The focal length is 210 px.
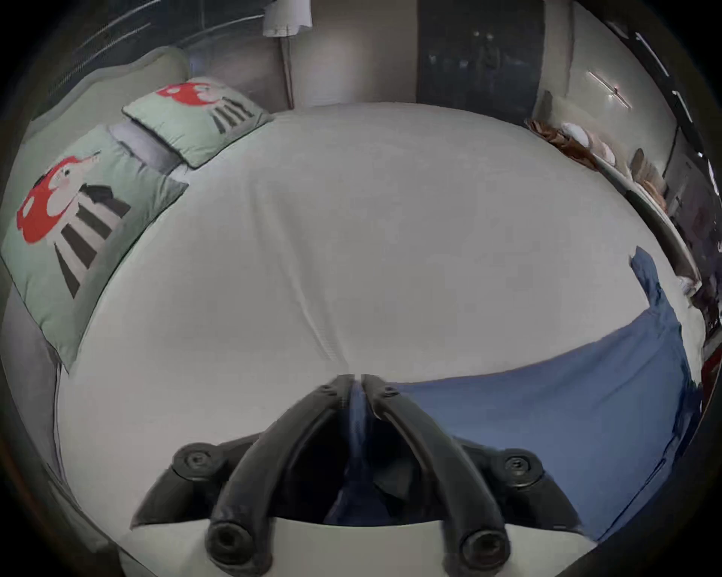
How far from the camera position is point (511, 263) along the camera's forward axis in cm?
15.9

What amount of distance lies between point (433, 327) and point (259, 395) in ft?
0.39

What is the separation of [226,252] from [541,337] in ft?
0.95

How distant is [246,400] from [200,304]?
0.10 metres

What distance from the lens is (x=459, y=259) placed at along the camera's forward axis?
0.16m

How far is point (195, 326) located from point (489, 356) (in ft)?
0.73

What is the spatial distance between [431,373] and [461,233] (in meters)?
0.13

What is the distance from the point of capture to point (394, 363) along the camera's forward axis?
0.400 ft

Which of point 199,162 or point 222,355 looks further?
point 199,162

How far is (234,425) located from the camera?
101 mm

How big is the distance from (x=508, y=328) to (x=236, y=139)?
76.7cm

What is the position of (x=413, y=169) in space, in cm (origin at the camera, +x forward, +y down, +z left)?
(25.8, -16.2, -7.0)

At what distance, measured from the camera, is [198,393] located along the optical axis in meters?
0.11

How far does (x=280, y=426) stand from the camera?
0.06m

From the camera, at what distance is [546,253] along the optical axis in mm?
166

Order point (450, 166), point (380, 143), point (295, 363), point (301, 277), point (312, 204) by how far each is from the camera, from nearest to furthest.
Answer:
point (295, 363)
point (301, 277)
point (312, 204)
point (450, 166)
point (380, 143)

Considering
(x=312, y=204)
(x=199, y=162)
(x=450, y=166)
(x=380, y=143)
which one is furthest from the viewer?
(x=199, y=162)

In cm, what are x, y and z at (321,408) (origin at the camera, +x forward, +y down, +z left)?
(7.3, 4.6, 1.5)

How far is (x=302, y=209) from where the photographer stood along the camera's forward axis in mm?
214

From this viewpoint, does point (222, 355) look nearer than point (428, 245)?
Yes

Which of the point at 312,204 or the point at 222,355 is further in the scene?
the point at 312,204

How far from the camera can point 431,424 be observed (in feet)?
0.21

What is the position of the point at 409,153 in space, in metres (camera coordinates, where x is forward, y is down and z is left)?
(0.293, -0.215, -0.076)
